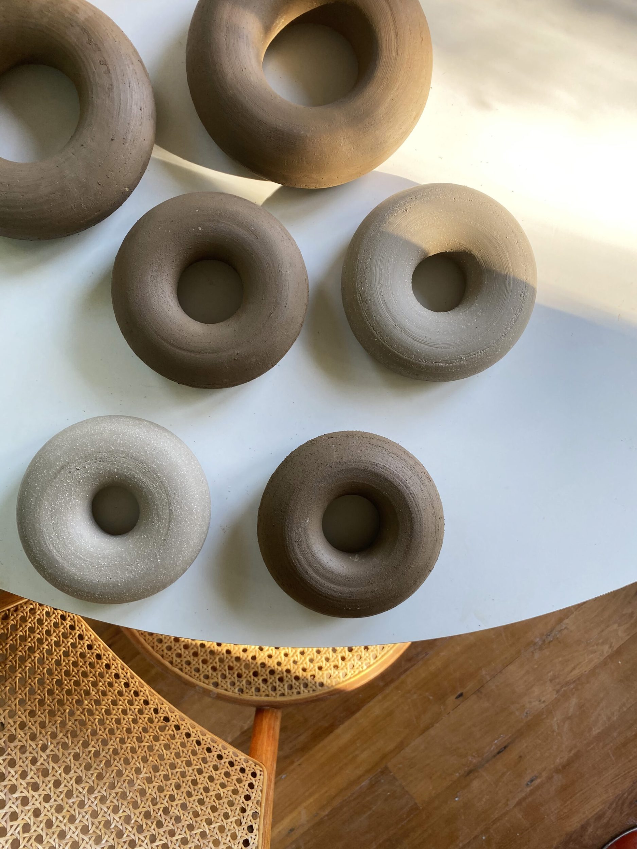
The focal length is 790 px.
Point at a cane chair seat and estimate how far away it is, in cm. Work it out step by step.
Pixel: (265, 666)
Edges: (133, 641), (392, 661)
Apparent size = √((392 - 133)² + (661 - 641)²) = 260 px
Physical size ≈ 25.9 cm
Depth = focal length · physical size / apparent size = 790 · 25.9 / 260 = 78.7 cm
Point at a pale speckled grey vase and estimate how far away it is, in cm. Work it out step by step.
Pixel: (76, 526)
Edges: (22, 545), (204, 475)
Apparent size = √((204 - 22)² + (545 - 475)²) = 195 px
Physical size ≈ 16.9 cm
Depth = focal length · physical size / apparent size = 790 · 16.9 / 195 = 68.5 cm
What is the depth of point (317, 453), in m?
0.696
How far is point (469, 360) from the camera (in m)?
0.713
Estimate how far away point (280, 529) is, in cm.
69.0
